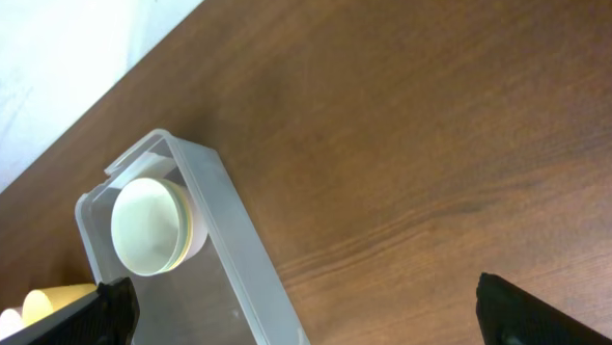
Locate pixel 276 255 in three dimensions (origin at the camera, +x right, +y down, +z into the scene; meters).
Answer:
(-0.037, 0.102, 0.415)

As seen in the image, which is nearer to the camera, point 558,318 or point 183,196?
point 558,318

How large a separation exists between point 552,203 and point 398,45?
0.215 meters

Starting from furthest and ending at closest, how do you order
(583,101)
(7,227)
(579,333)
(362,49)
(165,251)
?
(7,227) > (165,251) > (362,49) > (583,101) > (579,333)

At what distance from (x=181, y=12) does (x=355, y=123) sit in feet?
1.061

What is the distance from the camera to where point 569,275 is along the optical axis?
0.295 metres

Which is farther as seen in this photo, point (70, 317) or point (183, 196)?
point (183, 196)

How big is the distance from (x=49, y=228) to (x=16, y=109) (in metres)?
0.227

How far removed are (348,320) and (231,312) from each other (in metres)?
0.158

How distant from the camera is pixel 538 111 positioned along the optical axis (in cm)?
31.2

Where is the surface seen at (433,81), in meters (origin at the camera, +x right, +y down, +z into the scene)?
(0.132, -0.095, 0.352)

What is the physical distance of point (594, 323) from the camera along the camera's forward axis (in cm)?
28.7

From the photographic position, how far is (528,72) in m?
0.318

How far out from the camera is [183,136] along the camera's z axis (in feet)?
1.615

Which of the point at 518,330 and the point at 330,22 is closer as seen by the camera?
the point at 518,330

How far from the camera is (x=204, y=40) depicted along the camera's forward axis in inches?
19.19

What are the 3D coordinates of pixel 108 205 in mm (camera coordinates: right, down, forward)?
(-266, 44, 444)

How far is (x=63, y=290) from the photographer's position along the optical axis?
0.500m

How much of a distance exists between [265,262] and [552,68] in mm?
353

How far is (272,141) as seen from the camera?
42.8 cm

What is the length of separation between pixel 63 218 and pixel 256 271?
455 millimetres

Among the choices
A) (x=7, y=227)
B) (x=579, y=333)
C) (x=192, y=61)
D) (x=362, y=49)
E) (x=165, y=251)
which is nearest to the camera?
(x=579, y=333)

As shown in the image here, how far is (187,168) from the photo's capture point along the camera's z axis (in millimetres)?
368
